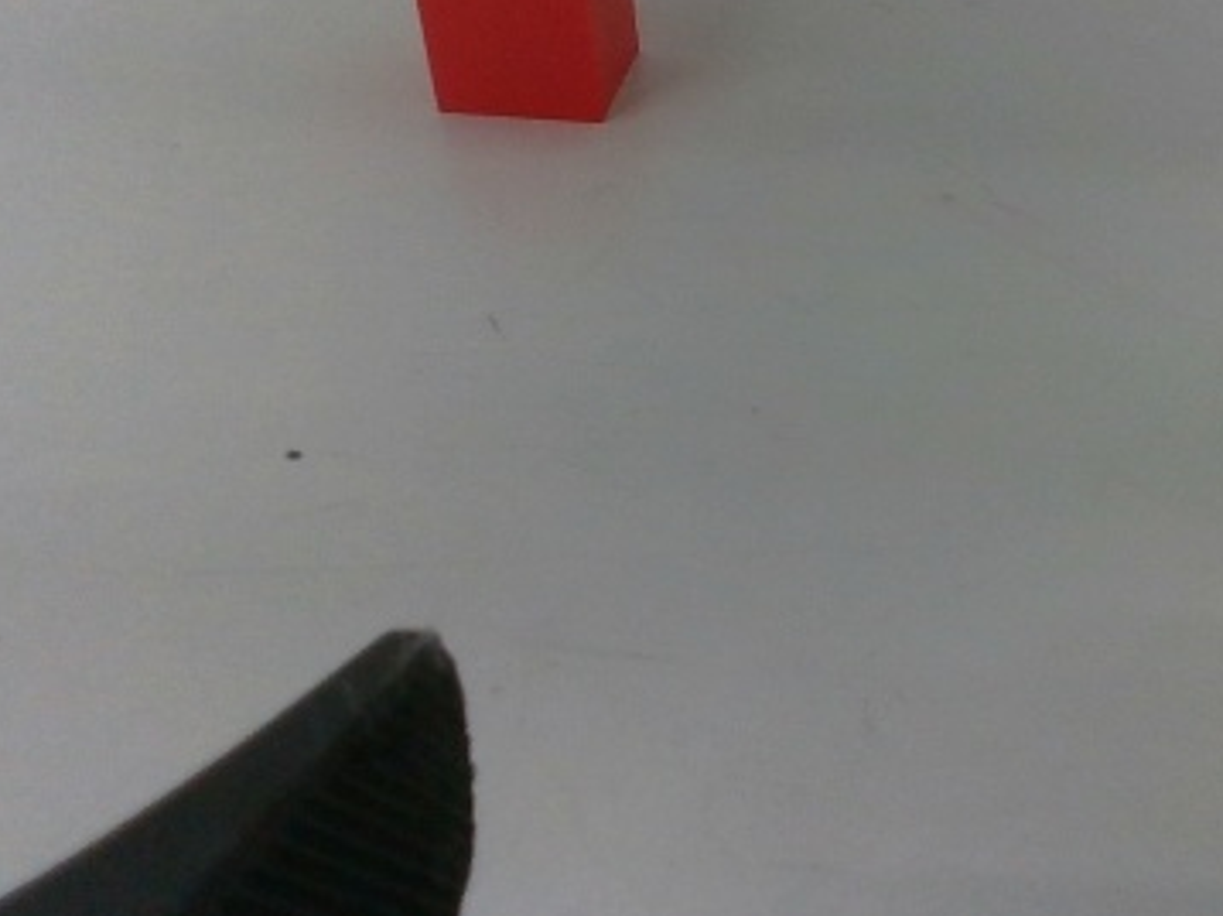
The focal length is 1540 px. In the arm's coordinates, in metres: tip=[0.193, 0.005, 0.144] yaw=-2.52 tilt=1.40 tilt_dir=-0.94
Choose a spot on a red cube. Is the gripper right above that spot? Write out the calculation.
Red cube: at (524, 5)
Spot straight below the gripper: below the image
Offset right in the image: about -0.108 m
Offset up in the image: about 0.354 m
Image right, in the arm's axes = (cos(yaw), sin(yaw)) = (cos(-2.52), sin(-2.52)) = (-0.813, -0.582)
Image up, in the arm's axes = (-sin(yaw), cos(yaw)) = (0.582, -0.813)
Move = offset right * image right + offset up * image up = -0.108 * (-0.813, -0.582) + 0.354 * (0.582, -0.813) = (0.294, -0.225) m
Goal = tip + move = (0.193, 0.005) + (0.294, -0.225) = (0.487, -0.220) m
Distance to move = sqrt(0.294^2 + (-0.225)^2) = 0.370 m
Lined up (within 0.02 m)? 0.370 >= 0.02, so no
